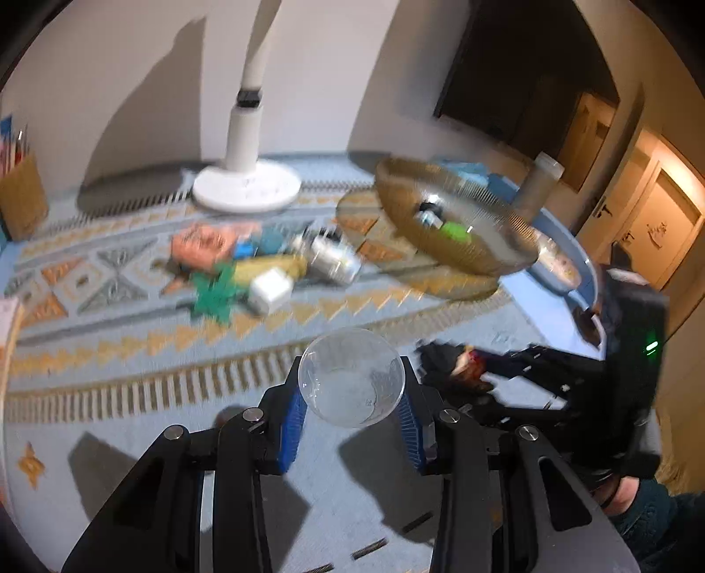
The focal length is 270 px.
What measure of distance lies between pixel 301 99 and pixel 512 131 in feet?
1.504

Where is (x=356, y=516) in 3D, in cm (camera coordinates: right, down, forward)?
(0.5, 14.8, 13.6)

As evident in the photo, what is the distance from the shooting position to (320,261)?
0.251 m

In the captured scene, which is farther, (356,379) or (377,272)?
(377,272)

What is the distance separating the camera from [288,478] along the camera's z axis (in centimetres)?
14.5

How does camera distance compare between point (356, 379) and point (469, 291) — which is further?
point (469, 291)

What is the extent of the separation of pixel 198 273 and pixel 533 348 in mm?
298

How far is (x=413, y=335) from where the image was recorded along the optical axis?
25.6 centimetres

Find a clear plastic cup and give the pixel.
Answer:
(351, 383)

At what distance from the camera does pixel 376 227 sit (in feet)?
1.207

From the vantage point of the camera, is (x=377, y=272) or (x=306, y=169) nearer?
(x=377, y=272)

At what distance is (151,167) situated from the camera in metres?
0.325

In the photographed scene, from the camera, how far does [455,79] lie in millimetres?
321

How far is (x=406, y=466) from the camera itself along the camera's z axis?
16.8 centimetres

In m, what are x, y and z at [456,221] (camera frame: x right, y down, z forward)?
(0.192, -0.131, 0.449)

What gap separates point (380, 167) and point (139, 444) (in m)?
0.413

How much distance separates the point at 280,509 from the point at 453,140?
0.723 m

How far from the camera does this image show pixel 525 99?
38.4 cm
